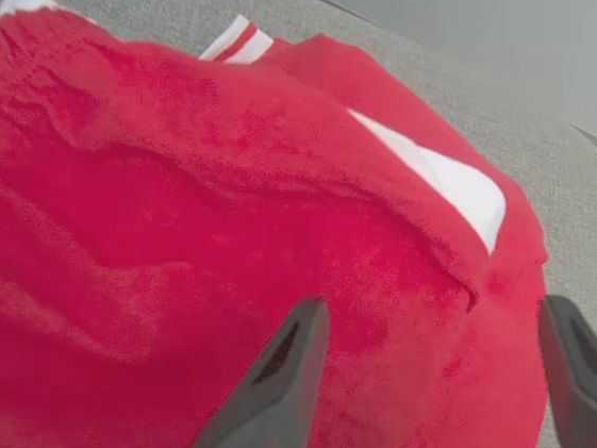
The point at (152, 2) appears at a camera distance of 9 in.
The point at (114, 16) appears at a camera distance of 9 in.
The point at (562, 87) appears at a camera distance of 24 in.
